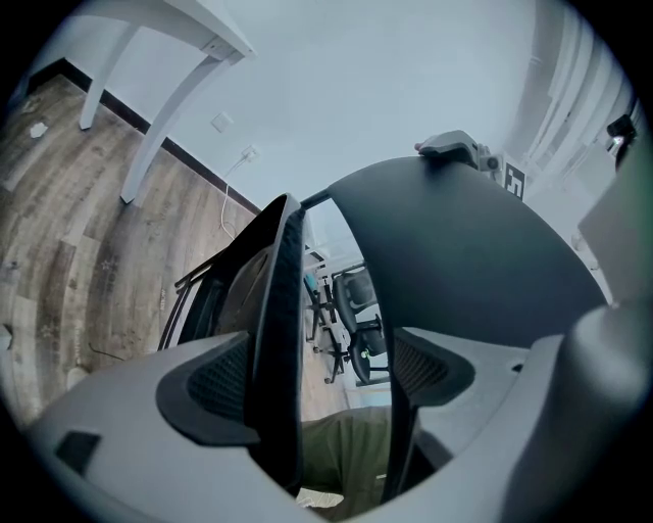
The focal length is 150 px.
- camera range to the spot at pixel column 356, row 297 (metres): 1.718
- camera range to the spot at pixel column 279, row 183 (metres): 1.069
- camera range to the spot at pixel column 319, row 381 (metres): 1.368
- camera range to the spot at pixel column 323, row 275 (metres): 2.249
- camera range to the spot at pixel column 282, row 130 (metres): 0.719
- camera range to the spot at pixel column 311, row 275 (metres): 2.001
